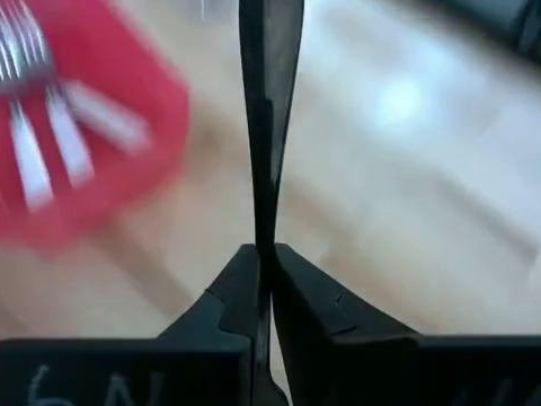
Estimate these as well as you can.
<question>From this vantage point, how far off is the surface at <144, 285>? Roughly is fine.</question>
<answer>207 mm</answer>
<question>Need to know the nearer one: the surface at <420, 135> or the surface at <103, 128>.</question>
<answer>The surface at <103, 128></answer>
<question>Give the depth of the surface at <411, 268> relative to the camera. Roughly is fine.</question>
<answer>235 mm</answer>
